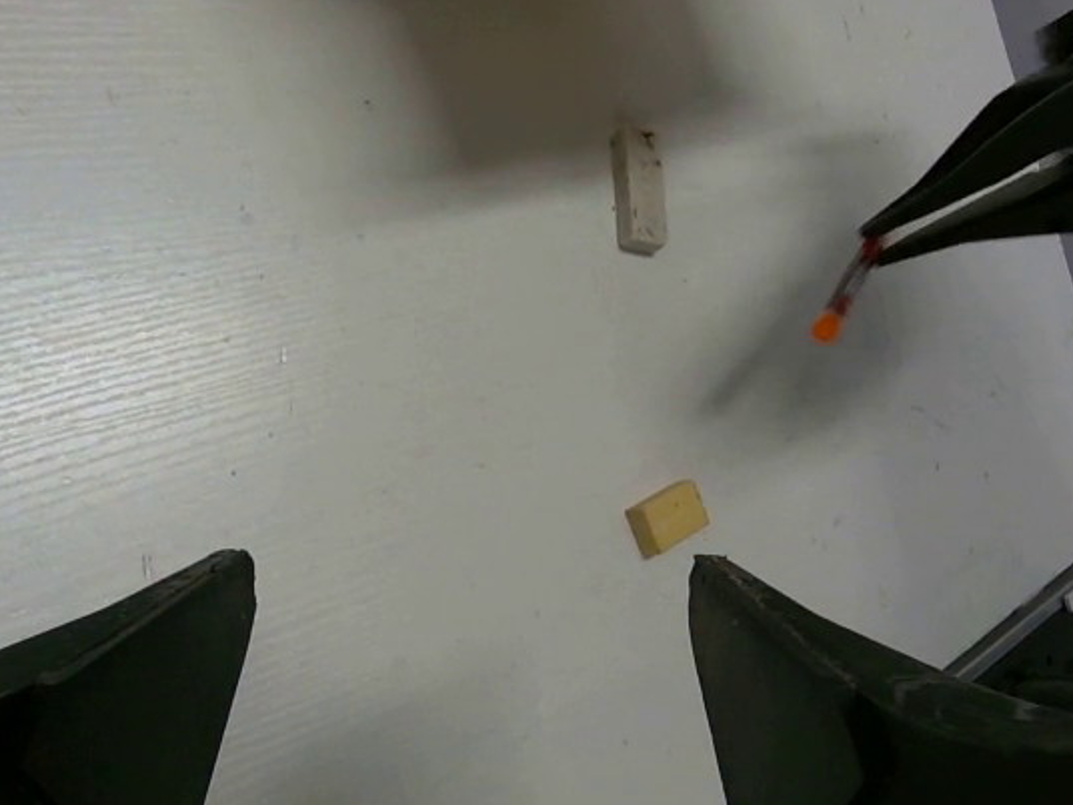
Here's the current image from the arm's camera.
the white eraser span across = 2.2cm
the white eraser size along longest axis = 5.6cm
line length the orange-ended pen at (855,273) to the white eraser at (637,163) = 10.7cm
